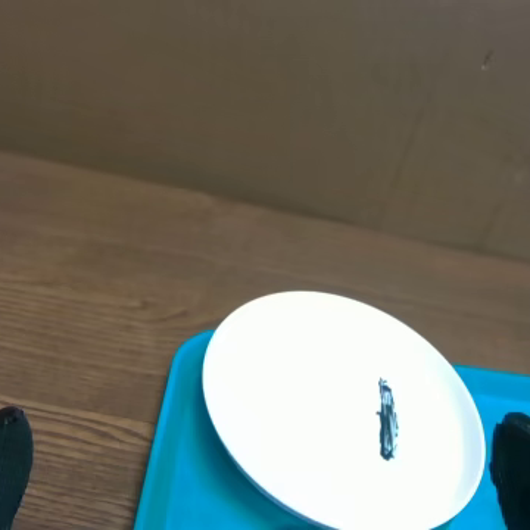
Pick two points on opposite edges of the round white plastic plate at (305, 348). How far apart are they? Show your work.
True size ≈ 18.0 cm
Edge pixels: (210, 341), (475, 488)
Apparent size = √((475 − 210)² + (488 − 341)²) = 303 px
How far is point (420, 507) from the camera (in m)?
0.27
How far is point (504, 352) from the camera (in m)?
0.45
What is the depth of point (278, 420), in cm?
30.2
